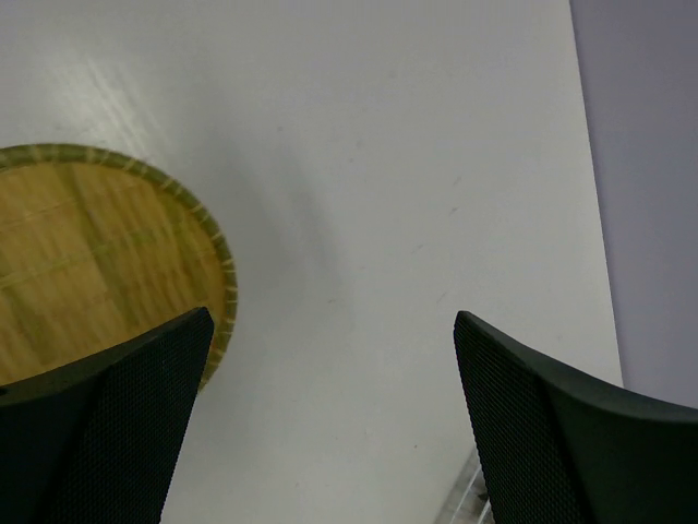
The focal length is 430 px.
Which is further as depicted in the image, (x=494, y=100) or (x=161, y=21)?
(x=494, y=100)

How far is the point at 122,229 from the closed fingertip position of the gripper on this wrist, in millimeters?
159

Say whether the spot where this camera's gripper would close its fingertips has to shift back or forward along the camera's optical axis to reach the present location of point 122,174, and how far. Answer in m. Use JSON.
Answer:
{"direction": "forward", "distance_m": 0.088}

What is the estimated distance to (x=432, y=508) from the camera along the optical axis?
0.48 metres

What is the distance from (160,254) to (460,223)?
11.22 inches

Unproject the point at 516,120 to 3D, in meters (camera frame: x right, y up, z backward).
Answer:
(0.180, 0.153, -0.452)

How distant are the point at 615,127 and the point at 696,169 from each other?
3.91 inches

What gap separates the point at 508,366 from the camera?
97 millimetres

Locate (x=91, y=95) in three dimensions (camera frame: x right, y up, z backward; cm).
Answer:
(-14.2, 9.4, -23.4)

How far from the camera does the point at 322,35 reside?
0.31 metres

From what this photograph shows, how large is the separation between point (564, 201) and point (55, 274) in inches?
21.04

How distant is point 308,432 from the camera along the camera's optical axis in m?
0.36

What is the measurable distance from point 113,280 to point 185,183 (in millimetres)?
73

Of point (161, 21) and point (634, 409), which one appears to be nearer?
point (634, 409)

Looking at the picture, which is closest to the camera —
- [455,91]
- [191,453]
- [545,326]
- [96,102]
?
[96,102]

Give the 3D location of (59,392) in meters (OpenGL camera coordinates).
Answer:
(-0.051, -0.023, -0.075)

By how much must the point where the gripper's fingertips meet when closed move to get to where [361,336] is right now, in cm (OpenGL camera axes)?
(1.8, -4.6, -22.7)

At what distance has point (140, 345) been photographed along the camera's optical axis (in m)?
0.10

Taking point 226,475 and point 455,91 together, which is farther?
point 455,91

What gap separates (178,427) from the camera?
0.12 meters

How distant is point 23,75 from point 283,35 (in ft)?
0.51

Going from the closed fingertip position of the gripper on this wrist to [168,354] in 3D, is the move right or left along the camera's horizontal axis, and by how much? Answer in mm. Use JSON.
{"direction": "left", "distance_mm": 42}

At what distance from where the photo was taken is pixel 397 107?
0.36 meters

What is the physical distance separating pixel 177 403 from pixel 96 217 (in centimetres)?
16.0

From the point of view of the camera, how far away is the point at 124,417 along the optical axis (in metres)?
0.09

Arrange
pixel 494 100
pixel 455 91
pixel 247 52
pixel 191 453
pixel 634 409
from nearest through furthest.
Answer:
1. pixel 634 409
2. pixel 247 52
3. pixel 191 453
4. pixel 455 91
5. pixel 494 100

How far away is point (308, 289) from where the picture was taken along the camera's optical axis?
1.104 feet
